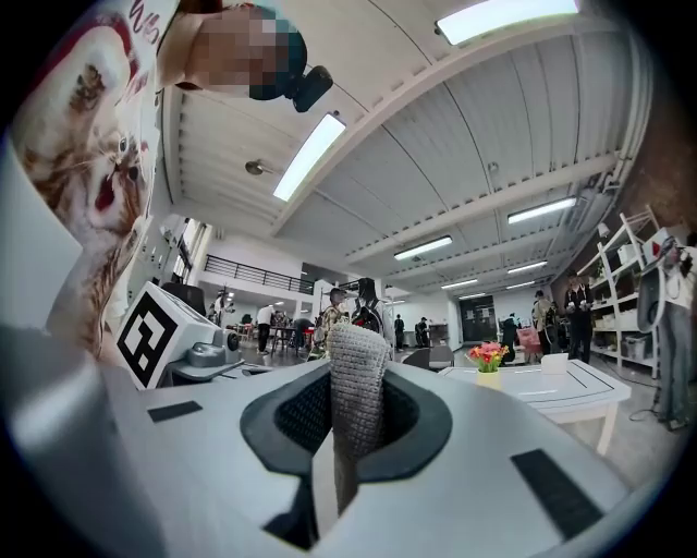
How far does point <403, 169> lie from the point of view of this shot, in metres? Roughly 1.873 m.
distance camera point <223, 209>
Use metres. Around 2.572 m.
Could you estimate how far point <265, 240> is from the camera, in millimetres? 3225 mm, roughly.
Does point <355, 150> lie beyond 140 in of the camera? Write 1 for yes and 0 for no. 0
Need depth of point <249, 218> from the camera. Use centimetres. Roughly 290.4 cm.
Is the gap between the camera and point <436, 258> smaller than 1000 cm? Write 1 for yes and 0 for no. 1
